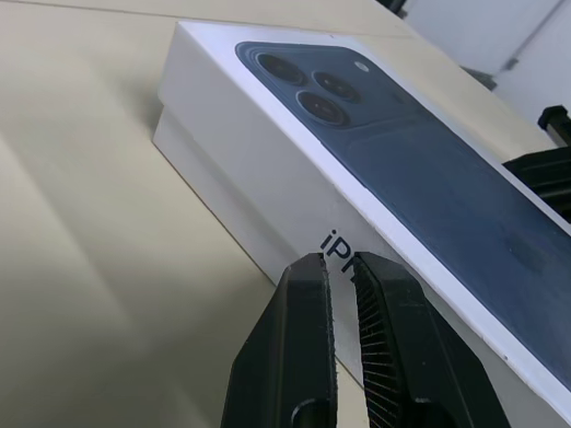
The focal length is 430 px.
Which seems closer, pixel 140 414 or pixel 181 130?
pixel 140 414

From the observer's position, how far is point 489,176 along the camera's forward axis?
0.155m

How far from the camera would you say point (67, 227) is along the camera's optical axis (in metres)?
0.116

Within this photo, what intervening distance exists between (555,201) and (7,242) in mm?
187

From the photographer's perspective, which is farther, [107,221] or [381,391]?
[107,221]

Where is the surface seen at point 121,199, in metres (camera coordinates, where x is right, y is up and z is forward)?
(-0.049, 0.004, 0.131)

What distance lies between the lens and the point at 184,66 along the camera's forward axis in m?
0.132

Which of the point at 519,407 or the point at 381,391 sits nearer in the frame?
the point at 381,391

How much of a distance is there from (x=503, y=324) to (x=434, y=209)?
3.6 cm

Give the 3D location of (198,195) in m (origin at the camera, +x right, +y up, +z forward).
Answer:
(-0.029, 0.006, 0.145)

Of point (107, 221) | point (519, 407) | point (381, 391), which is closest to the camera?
point (381, 391)

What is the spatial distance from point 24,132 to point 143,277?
6.1 cm

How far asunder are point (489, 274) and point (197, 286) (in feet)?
0.257

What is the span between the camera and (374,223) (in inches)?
3.99

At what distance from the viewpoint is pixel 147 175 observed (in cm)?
14.4

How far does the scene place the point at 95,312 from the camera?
0.103m

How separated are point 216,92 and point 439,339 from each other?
0.091 meters

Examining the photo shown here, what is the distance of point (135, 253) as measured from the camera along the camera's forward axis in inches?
4.71

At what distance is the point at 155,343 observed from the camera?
0.104 meters

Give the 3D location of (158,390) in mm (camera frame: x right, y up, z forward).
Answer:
(-29, -40, 96)

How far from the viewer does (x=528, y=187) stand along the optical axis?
16.8 cm

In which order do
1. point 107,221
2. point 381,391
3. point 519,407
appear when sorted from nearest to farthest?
point 381,391 → point 519,407 → point 107,221

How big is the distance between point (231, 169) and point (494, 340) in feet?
0.268
